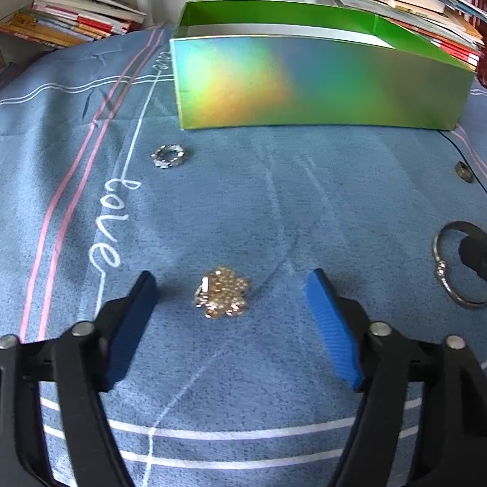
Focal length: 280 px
What gripper opening do I need for the gold brooch at pixel <221, 290>? A rough figure will do.
2 cm
From where this photo was taken, how far away is the green holographic box at pixel <249, 61>?
A) 17 cm B) 26 cm
A
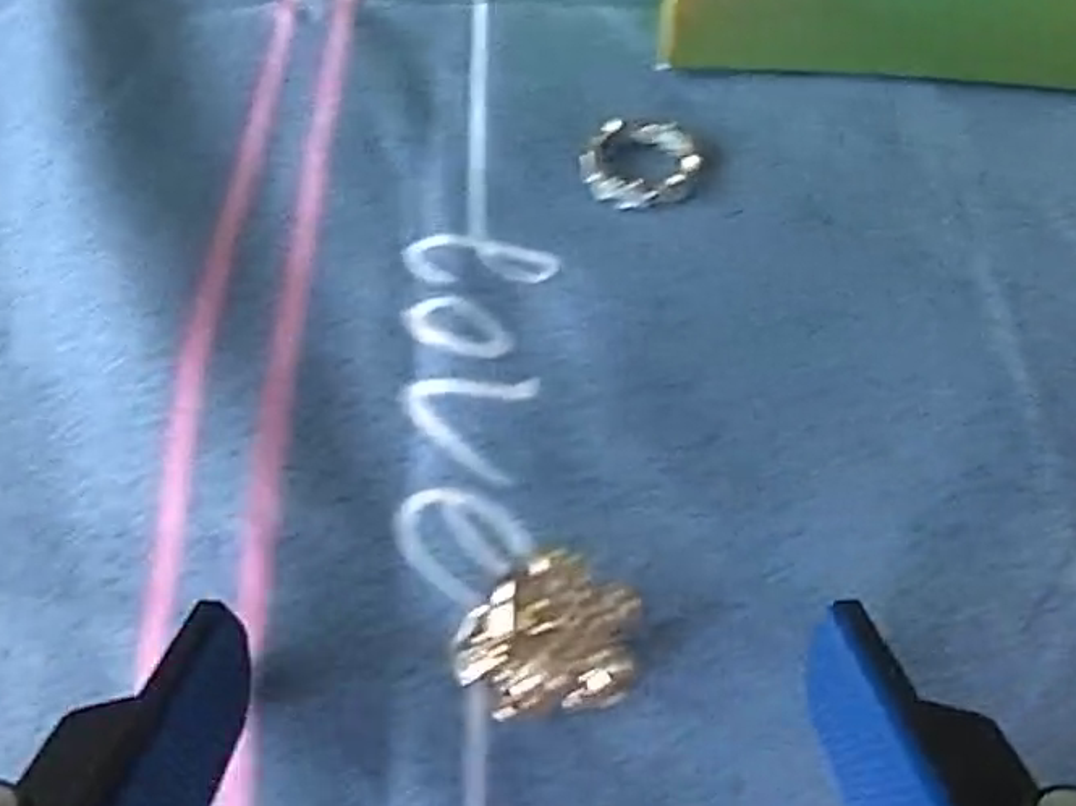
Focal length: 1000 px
From where this photo was taken, how far away is the gold brooch at pixel <544, 641>?
A) 13 cm B) 9 cm
A
